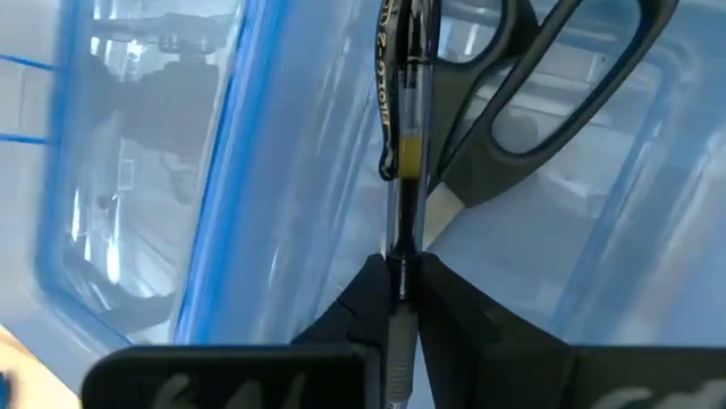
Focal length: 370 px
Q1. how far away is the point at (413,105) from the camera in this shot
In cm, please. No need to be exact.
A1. 9 centimeters

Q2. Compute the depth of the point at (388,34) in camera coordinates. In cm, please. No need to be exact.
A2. 9 centimeters

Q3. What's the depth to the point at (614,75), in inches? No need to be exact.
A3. 4 inches

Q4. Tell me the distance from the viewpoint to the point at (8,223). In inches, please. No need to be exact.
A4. 7 inches

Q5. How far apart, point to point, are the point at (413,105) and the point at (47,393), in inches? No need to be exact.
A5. 10 inches

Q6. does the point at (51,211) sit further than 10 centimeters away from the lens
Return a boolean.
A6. True

